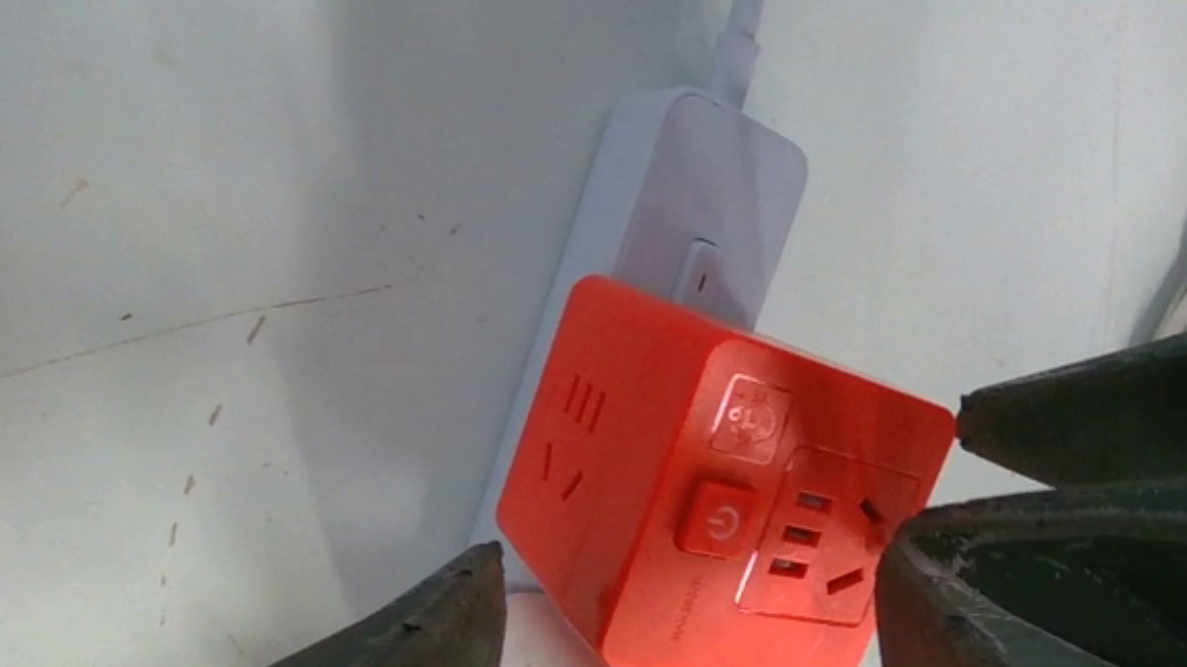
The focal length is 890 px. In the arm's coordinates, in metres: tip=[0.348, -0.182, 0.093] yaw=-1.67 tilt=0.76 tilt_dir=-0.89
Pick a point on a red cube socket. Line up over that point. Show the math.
Red cube socket: pixel (725, 468)
Where the gripper would land: (689, 561)
Offset right in the image ≈ 0.006 m
Offset up in the image ≈ 0.016 m
Image right, in the arm's axes = (cos(yaw), sin(yaw)) = (cos(-1.67), sin(-1.67)) = (-0.099, -0.995)
Image up, in the arm's axes = (-sin(yaw), cos(yaw)) = (0.995, -0.099)
Move = offset right · image right + offset up · image up = 0.006 · (-0.099, -0.995) + 0.016 · (0.995, -0.099) = (0.015, -0.008) m
Target = tip + move = (0.348, -0.182) + (0.015, -0.008) = (0.363, -0.190) m
Distance to move = √(0.015² + (-0.008)²) = 0.017 m
Lined up to begin with (within 0.02 m)? 0.017 < 0.02, so yes
